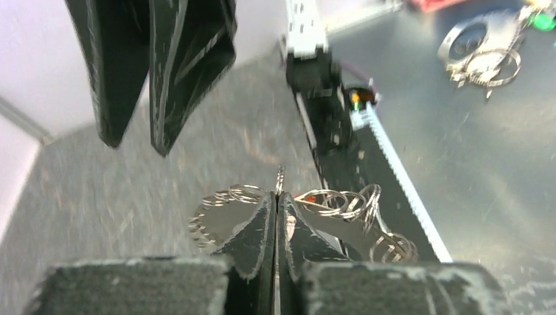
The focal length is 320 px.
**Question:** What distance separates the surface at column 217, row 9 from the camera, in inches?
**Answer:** roughly 7.0 in

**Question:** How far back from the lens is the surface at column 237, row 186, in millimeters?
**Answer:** roughly 587 mm

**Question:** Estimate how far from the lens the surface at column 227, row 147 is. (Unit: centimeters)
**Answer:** roughly 65.5 cm

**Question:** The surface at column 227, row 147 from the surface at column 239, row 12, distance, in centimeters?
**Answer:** roughly 33.8 cm

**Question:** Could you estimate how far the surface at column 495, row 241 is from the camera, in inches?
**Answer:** roughly 15.8 in

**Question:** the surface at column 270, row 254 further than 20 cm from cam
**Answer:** no

